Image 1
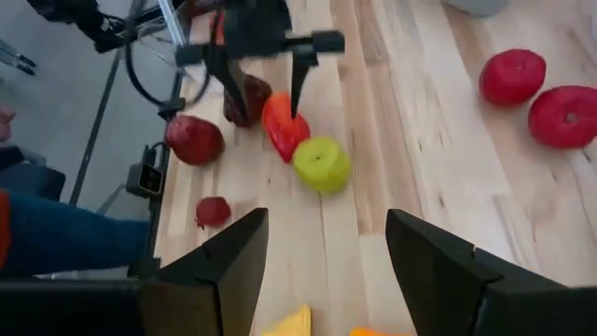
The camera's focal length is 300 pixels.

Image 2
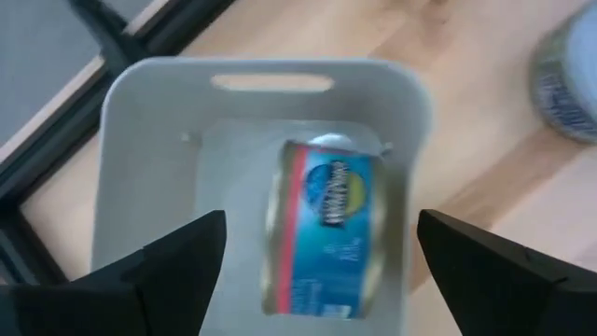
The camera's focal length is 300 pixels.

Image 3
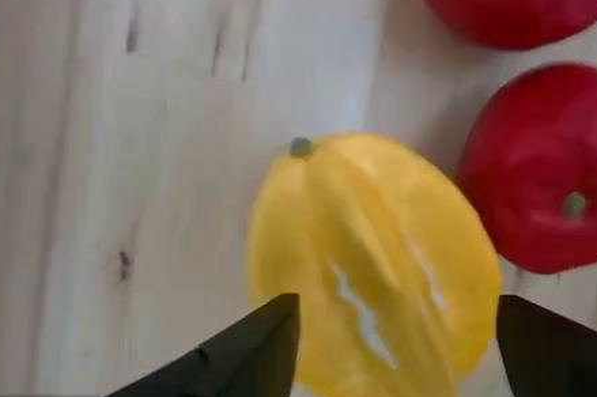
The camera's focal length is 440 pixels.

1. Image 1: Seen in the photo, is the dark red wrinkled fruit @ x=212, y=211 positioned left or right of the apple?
Left.
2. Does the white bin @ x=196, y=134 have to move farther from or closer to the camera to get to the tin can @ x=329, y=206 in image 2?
Closer.
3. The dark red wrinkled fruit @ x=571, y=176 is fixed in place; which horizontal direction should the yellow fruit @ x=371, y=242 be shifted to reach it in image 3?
Right.
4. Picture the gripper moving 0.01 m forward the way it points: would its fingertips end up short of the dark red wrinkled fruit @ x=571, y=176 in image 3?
Yes.
